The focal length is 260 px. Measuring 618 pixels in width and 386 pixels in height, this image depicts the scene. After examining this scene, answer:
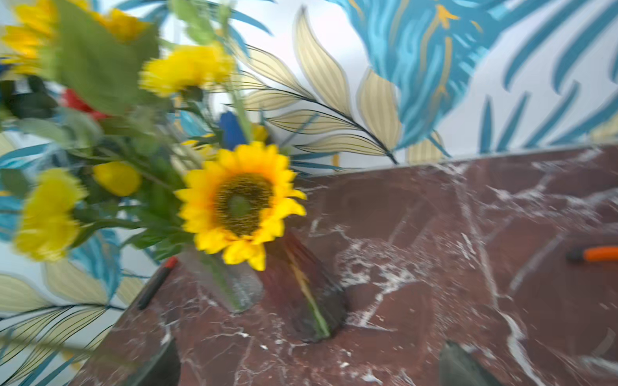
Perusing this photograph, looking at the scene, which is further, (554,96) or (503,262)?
(554,96)

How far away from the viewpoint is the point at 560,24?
0.394 meters

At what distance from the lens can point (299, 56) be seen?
1.879 feet

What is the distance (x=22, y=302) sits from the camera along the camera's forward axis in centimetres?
57.8

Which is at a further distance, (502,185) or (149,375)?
(502,185)

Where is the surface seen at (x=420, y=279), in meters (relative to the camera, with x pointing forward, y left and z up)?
(0.397, -0.168, -0.123)

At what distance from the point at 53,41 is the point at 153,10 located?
19.90 inches

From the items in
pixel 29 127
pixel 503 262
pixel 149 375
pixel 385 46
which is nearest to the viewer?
pixel 149 375

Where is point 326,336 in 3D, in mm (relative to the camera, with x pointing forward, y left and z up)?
(380, -26, -195)

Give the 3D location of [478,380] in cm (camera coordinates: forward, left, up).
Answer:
(7.3, -4.8, -4.9)

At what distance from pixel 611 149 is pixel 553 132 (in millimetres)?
81

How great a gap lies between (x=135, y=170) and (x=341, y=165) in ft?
1.612

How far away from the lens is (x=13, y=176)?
0.325 metres

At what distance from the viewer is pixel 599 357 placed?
0.263 metres

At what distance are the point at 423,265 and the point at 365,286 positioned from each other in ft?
0.311

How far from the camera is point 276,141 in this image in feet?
2.463

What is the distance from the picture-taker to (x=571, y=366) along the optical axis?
267mm

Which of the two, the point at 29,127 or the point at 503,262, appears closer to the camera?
the point at 29,127

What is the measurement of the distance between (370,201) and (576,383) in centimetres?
36.9

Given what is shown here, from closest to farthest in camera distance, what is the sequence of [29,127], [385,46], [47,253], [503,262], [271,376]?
[47,253]
[29,127]
[503,262]
[271,376]
[385,46]

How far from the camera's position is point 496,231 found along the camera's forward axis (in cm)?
40.0

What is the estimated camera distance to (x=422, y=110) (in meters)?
0.544

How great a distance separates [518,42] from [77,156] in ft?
2.091
